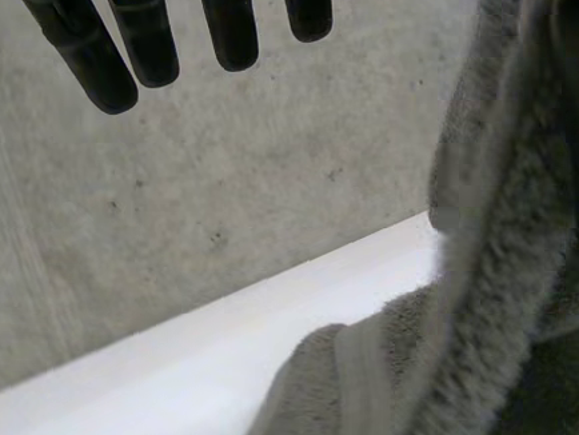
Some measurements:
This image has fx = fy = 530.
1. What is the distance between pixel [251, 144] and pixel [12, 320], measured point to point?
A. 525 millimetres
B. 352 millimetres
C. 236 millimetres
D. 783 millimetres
B.
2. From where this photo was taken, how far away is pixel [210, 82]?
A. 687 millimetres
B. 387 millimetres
A.
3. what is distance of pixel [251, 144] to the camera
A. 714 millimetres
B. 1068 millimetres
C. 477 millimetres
A.
